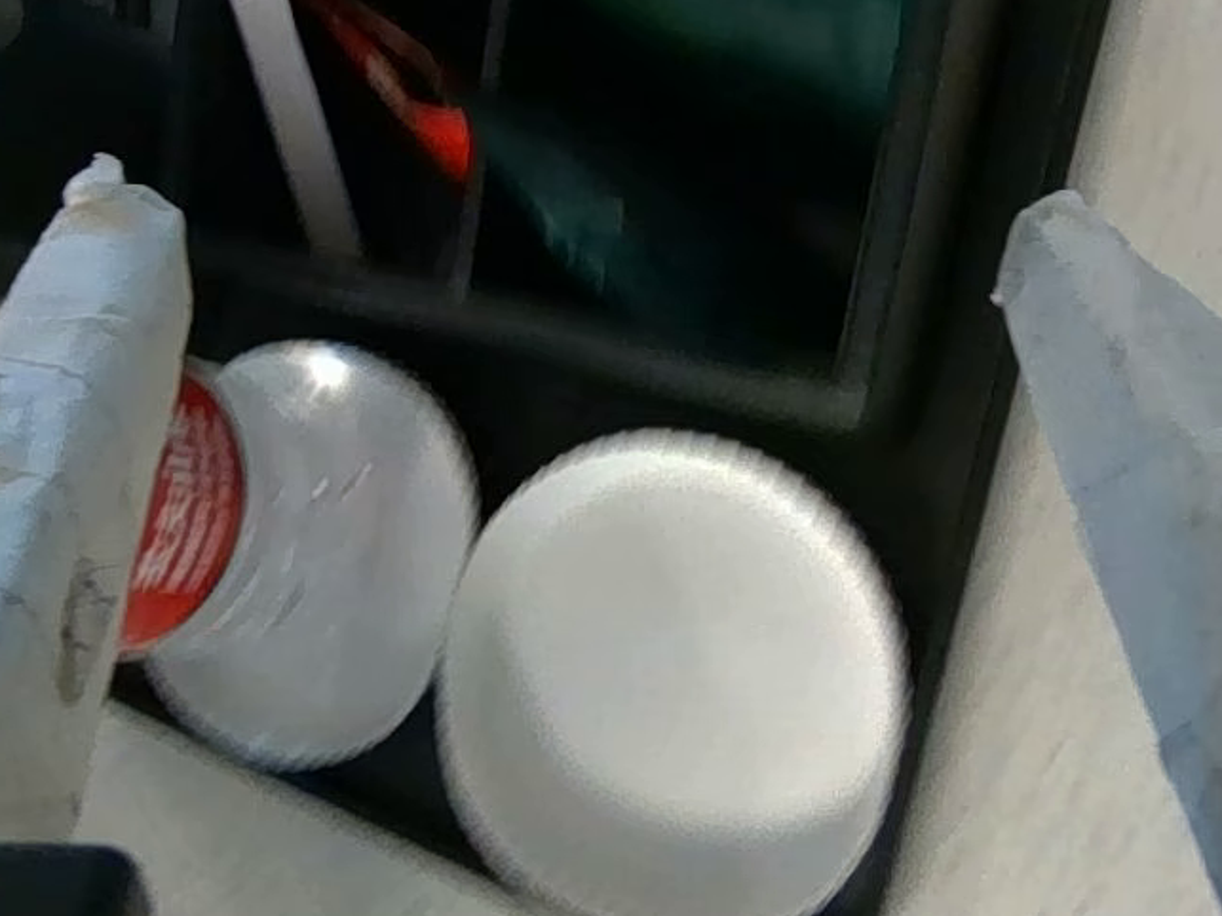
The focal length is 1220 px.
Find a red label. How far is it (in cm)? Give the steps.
Location: (200, 487)
Edge pixels: (165, 634), (220, 405)
Size in the image = sqrt((220 - 165)^2 + (634 - 405)^2) = 236 px
Physical size ≈ 4.9 cm
Distance = focal length * physical size / size in the image = 1220 * 4.9 / 236 = 25.3 cm
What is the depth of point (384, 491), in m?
0.296
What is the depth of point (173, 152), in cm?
28.5
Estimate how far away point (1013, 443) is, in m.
0.257
